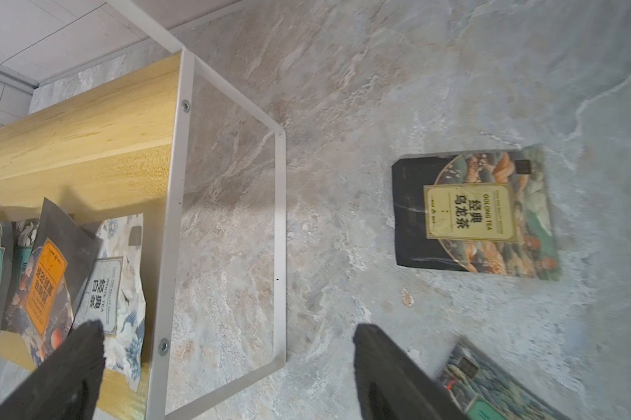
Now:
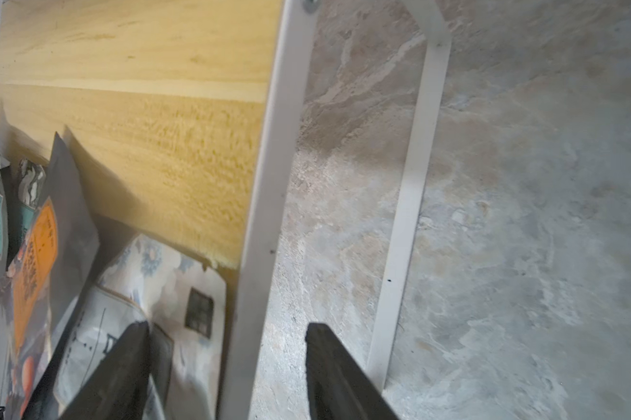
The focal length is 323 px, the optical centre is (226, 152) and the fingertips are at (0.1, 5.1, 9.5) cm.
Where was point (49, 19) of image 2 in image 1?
[48, 131]
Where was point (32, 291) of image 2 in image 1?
[50, 293]
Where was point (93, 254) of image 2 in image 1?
[93, 251]
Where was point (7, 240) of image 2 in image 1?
[7, 280]
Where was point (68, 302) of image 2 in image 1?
[81, 282]
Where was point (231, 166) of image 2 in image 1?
[160, 170]
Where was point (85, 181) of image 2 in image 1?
[75, 213]
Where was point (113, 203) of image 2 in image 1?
[101, 211]
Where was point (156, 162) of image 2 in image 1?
[125, 182]
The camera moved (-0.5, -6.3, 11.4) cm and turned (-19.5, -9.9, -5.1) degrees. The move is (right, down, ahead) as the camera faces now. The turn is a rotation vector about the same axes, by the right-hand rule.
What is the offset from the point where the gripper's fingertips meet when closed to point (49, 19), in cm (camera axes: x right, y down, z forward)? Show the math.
In image 1: (48, 131)
Lens distortion: small
With the camera's turn undone = (48, 131) rotated by (19.5, 9.9, 5.1) degrees = (111, 6)
Disparity in x = 111 - 49 = 62 px
Pixels from centre = 111 - 226 = -115 px
Depth = (focal length * move right - pixels from centre * move ahead) / disparity = (323 * (-0.5) - (-115) * 11.4) / 62 = (-161.5 - (-1311)) / 62 = 1149.5 / 62 = 18.5 cm
Right of the camera: about -10.1 cm
Down from the camera: about -7.1 cm
Offset = (right, down, depth) - fingertips = (-10.1, -7.1, 18.5) - (0.1, 5.1, 9.5) = (-10.2, -12.2, 9.0) cm
If I closed now, would that point be between the fingertips? no
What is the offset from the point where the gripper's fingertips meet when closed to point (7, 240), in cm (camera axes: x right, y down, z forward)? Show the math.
In image 1: (7, 280)
Lens distortion: small
With the camera's turn undone = (7, 280) rotated by (19.5, 9.9, 5.1) degrees = (86, 144)
Disparity in y = 144 - 240 = -96 px
Pixels from centre = 144 - 152 = -8 px
Depth = (focal length * move down - pixels from centre * move ahead) / disparity = (323 * (-6.3) - (-8) * 11.4) / (-96) = (-2034.9 - (-91.2)) / (-96) = -1943.7 / (-96) = 20.2 cm
Right of the camera: about -13.7 cm
Down from the camera: about 5.1 cm
Offset = (right, down, depth) - fingertips = (-13.7, 5.1, 20.2) - (0.1, 5.1, 9.5) = (-13.8, 0.0, 10.7) cm
If I closed now, would that point be between the fingertips? no
